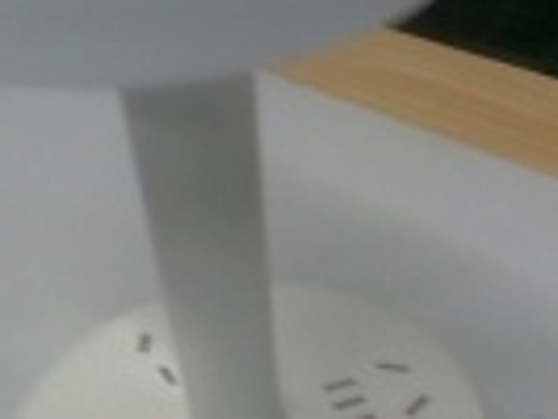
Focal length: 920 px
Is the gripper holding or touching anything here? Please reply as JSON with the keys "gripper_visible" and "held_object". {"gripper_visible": "unclear", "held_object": null}
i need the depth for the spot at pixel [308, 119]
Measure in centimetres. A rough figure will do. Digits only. 39
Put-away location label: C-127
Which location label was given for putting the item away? C-127
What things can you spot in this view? A grey post, a rounded grey shape, a pale disc with small dark marks, a pale surface, a wood-coloured strip and a dark area in the corner.
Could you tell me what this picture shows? It is a blurry close-up of a grey upright post between a rounded grey shape at the top and a pale round surface with small dark marks, with a pale surface and a wood-coloured strip behind.
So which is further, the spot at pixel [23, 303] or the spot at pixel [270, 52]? spot at pixel [23, 303]
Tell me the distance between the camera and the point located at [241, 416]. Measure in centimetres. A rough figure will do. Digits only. 19
